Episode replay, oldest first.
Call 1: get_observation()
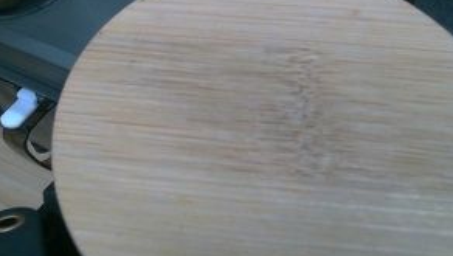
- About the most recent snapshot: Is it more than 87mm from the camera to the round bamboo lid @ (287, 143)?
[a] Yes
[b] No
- b
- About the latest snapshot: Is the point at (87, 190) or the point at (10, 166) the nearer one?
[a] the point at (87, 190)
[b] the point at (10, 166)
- a
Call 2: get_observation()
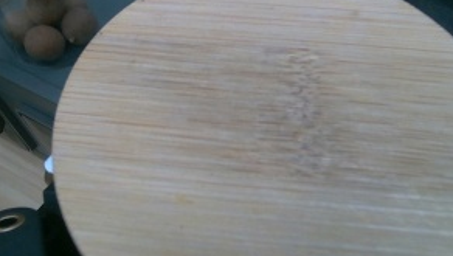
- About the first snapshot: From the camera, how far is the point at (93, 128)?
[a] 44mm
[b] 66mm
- b
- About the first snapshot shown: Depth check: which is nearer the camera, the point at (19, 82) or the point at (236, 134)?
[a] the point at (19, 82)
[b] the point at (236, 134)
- b
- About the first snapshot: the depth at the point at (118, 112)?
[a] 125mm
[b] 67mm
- b
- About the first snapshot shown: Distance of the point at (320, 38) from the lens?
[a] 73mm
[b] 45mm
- a
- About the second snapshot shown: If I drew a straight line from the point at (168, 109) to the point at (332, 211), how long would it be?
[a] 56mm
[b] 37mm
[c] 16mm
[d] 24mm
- b
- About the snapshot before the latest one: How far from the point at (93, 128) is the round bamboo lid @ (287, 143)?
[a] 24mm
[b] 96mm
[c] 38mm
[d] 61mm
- c
